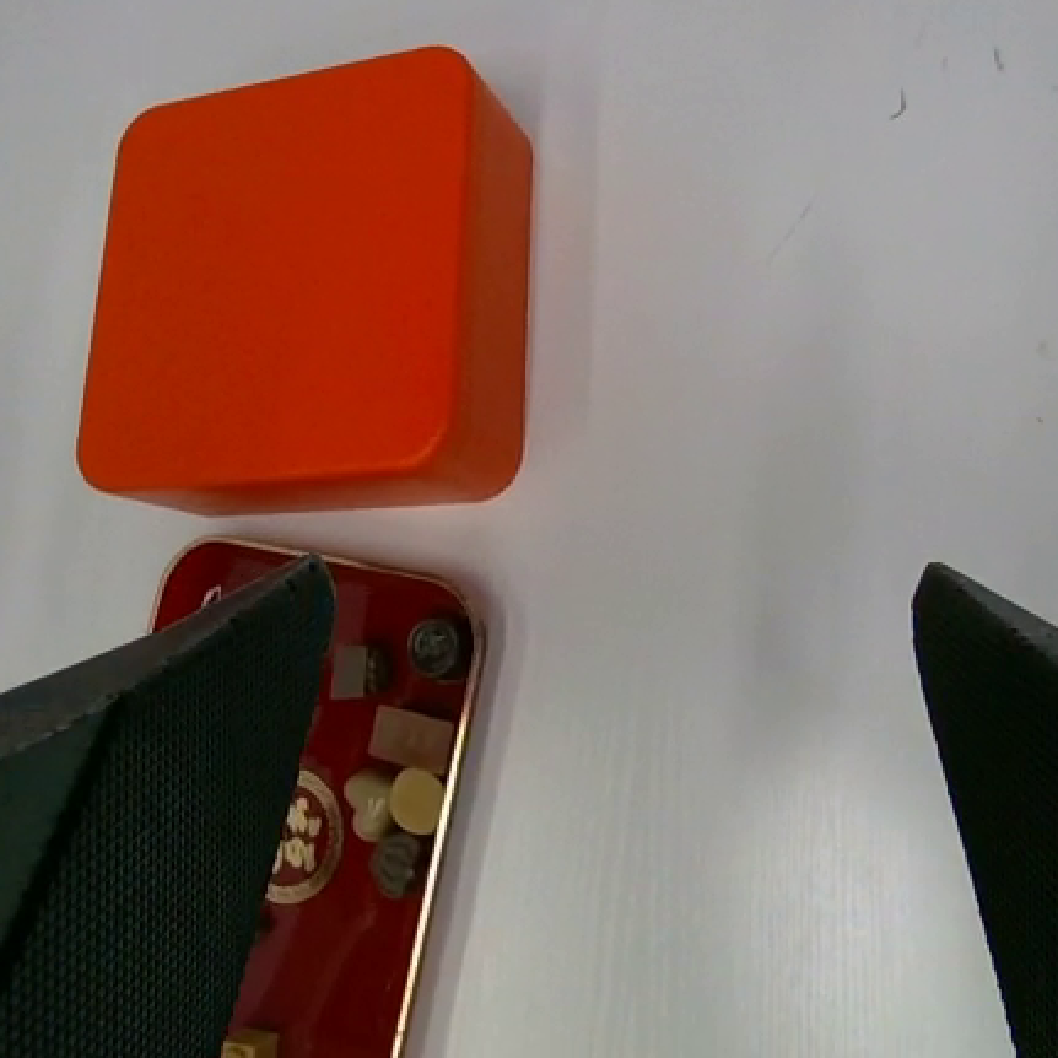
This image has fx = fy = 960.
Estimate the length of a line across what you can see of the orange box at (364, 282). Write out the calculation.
Actual size ≈ 19.1 cm
Edges: (101, 274), (525, 287)
Size in the image = √((525 − 101)² + (287 − 274)²) = 424 px
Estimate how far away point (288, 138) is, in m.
0.411
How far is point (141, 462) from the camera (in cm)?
39.7
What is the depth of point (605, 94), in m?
0.444
